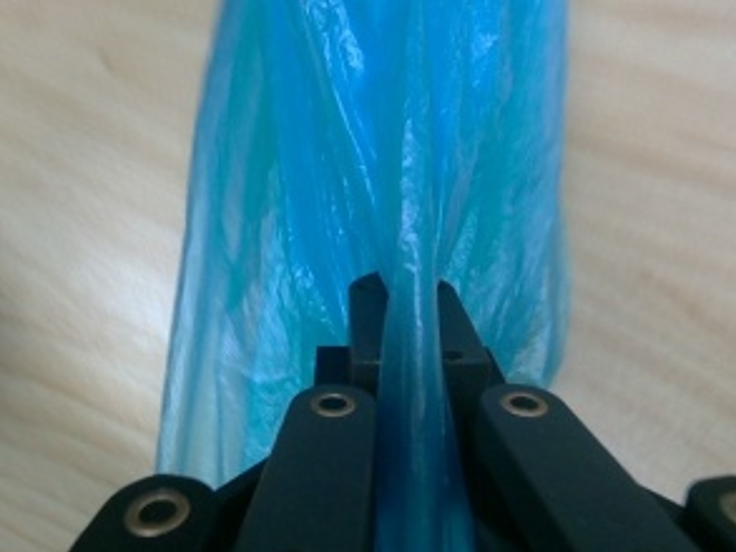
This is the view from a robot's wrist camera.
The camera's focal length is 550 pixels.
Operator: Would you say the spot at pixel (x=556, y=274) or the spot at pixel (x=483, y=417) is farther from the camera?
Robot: the spot at pixel (x=556, y=274)
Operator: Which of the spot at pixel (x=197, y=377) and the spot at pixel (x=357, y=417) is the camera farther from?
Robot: the spot at pixel (x=197, y=377)
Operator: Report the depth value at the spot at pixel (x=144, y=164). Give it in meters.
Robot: 0.184m
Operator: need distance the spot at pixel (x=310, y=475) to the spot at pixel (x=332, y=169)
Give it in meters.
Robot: 0.117m
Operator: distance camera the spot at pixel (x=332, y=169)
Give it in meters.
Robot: 0.162m
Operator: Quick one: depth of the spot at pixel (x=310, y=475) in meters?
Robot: 0.058m
